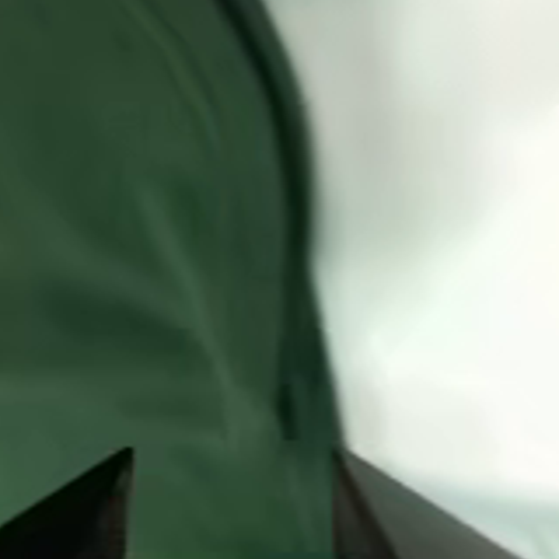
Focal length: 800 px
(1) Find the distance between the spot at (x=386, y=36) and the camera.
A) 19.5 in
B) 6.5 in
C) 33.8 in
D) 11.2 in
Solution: B) 6.5 in
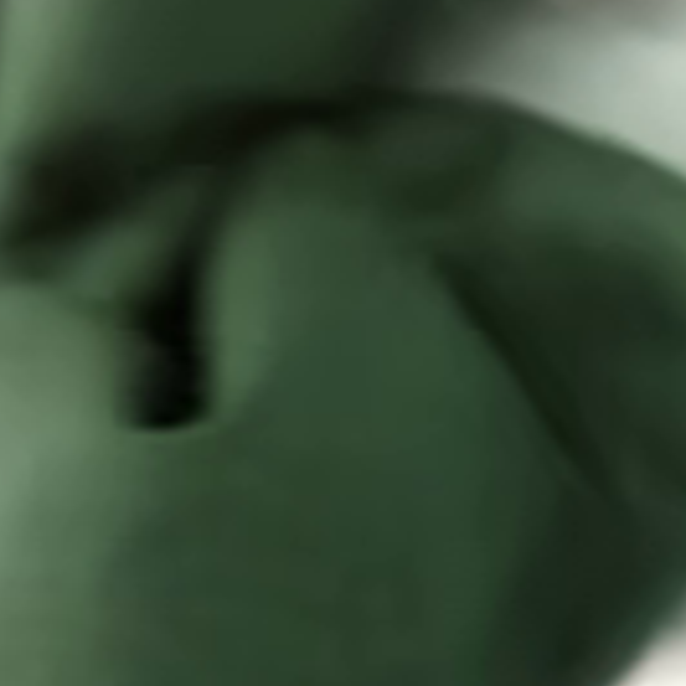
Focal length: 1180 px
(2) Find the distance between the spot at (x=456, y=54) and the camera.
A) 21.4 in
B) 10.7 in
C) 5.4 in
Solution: C) 5.4 in
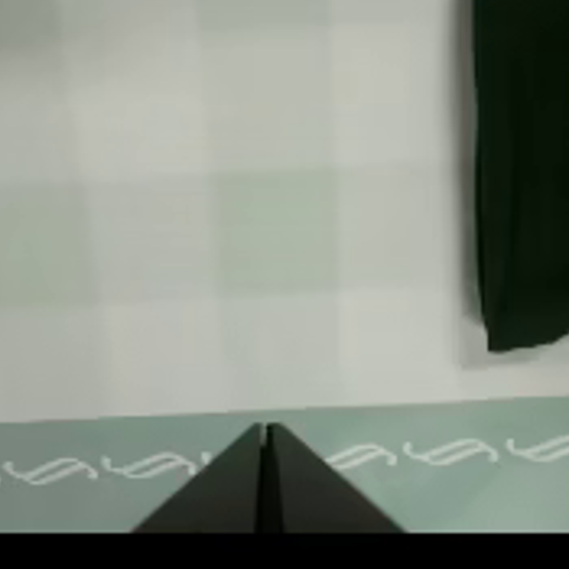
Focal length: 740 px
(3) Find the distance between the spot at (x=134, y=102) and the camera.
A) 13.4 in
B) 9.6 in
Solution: B) 9.6 in
